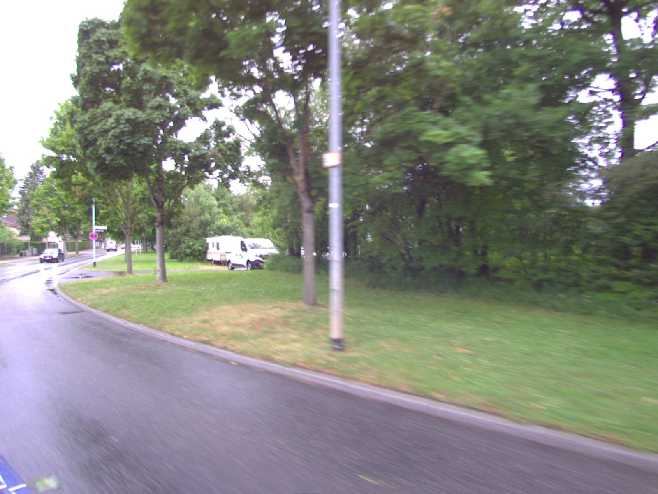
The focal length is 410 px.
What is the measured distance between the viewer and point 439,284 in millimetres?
11612

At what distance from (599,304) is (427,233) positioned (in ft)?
13.4

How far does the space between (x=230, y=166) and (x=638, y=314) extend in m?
12.5

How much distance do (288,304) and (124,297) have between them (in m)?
5.57

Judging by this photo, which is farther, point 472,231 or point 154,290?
point 154,290

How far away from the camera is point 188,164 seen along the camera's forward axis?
46.7 feet

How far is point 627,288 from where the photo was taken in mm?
8807

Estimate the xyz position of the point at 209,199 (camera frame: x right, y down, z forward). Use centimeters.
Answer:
(-1142, -437, 3876)

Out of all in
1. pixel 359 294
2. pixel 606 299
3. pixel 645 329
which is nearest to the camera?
pixel 645 329

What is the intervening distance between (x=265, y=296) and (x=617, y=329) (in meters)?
7.29

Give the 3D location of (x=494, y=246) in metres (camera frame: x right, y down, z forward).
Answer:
(4.44, -0.01, 11.23)

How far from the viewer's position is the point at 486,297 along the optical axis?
1043 centimetres

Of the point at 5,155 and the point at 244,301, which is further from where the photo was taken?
the point at 5,155

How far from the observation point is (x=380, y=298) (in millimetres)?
10372

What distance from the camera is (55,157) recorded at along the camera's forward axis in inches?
750

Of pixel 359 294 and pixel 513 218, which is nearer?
pixel 513 218

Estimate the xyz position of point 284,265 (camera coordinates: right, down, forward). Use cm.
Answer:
(-206, 82, 1896)

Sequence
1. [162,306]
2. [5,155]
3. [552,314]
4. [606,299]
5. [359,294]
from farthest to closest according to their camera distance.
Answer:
[5,155]
[359,294]
[162,306]
[606,299]
[552,314]

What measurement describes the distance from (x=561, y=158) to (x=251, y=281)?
376 inches

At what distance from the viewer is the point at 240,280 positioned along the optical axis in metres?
14.7

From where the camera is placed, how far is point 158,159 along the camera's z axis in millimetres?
16978

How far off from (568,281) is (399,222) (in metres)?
4.52

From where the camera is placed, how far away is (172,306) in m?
9.39
